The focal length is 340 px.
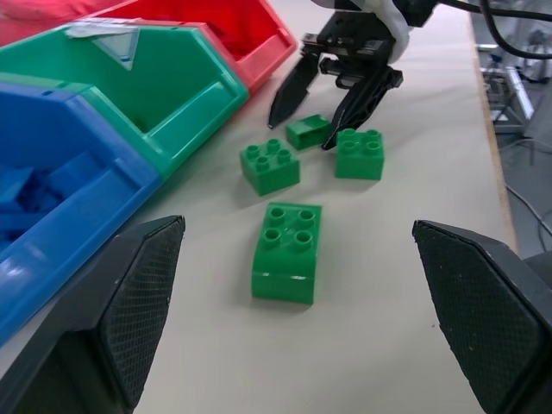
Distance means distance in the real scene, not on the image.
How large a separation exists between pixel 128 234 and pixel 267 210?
4.36 inches

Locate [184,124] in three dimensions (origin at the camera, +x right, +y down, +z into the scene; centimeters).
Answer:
(-6.1, -5.6, 22.7)

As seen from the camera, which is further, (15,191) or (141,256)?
(15,191)

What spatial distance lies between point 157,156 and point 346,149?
0.120 metres

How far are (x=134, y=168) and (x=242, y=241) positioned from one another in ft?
0.243

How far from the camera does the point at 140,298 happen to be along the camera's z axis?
6.9cm

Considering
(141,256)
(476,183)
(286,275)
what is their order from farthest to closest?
(476,183)
(286,275)
(141,256)

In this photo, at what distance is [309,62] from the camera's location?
0.951 ft

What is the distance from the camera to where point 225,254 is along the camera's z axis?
201mm

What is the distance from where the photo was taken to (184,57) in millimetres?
273

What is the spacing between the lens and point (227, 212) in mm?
227

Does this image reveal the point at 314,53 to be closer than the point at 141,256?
No

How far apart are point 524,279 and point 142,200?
6.96 inches

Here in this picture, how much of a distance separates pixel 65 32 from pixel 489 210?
1.129 ft

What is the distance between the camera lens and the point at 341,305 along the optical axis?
16.6 cm

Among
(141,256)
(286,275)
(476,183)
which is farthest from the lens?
(476,183)

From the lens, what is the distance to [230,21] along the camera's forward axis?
0.369 meters

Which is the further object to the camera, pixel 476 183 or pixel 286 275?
pixel 476 183

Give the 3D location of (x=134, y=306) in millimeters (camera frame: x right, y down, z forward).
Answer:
(-28, 20, 67)

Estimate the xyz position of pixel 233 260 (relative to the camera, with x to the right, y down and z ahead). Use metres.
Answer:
(-0.024, 0.030, 0.196)

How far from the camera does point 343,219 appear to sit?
0.211 meters

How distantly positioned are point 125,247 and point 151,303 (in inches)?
0.54

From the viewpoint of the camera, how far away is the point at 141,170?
7.54 inches
